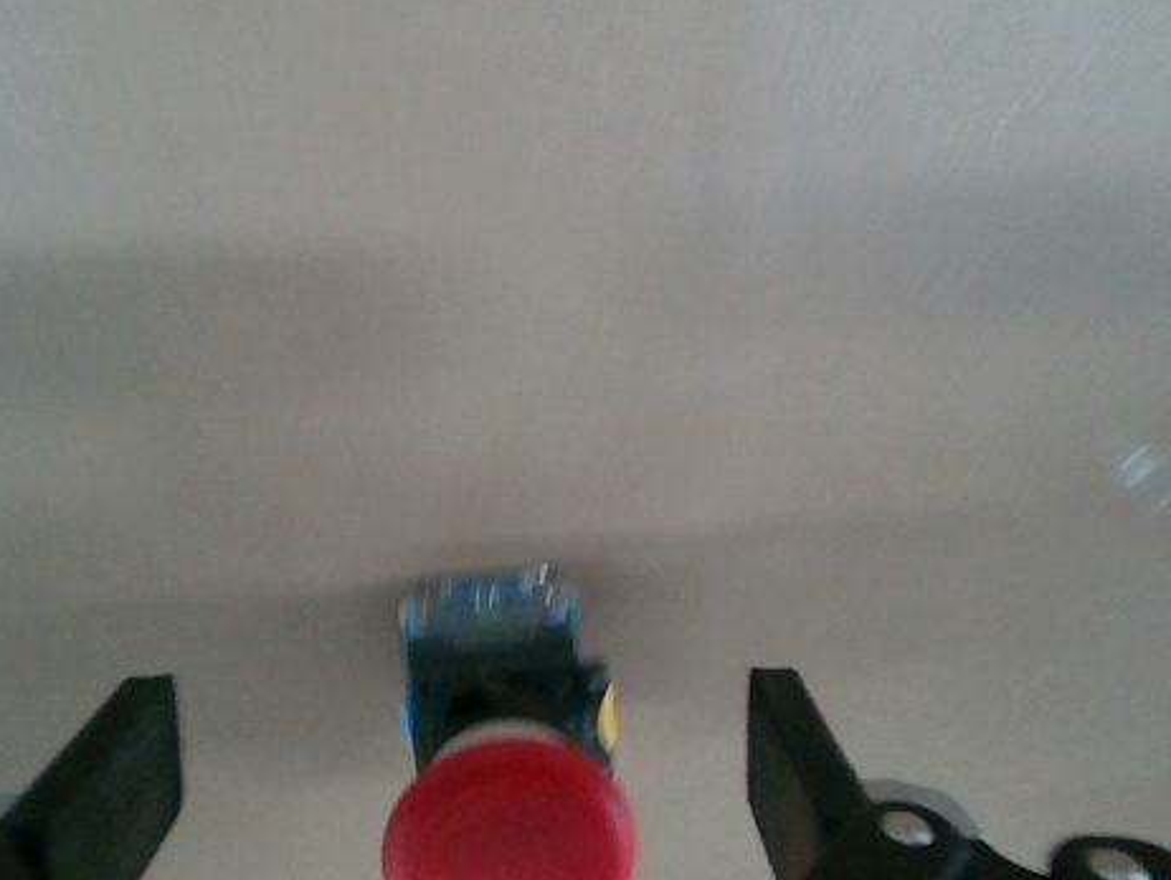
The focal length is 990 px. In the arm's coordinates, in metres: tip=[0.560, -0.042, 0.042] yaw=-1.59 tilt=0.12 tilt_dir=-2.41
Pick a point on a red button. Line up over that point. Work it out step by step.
Red button: at (510, 848)
Going straight down, the gripper lands at: (468, 697)
Gap right in the picture ≈ 0.005 m
Gap up in the picture ≈ -0.011 m
Picture right, in the arm's axes = (cos(yaw), sin(yaw)) = (cos(-1.59), sin(-1.59)) = (-0.019, -1.000)
Picture up, in the arm's axes = (-sin(yaw), cos(yaw)) = (1.000, -0.019)
Move = gap right · picture right + gap up · picture up = 0.005 · (-0.019, -1.000) + (-0.011) · (1.000, -0.019) = (-0.011, -0.005) m
New position = tip + move = (0.560, -0.042) + (-0.011, -0.005) = (0.549, -0.047) m
Length of the move = √((-0.011)² + (-0.005)²) = 0.012 m
Lined up before the move (within 0.02 m)? 0.012 < 0.02, so yes
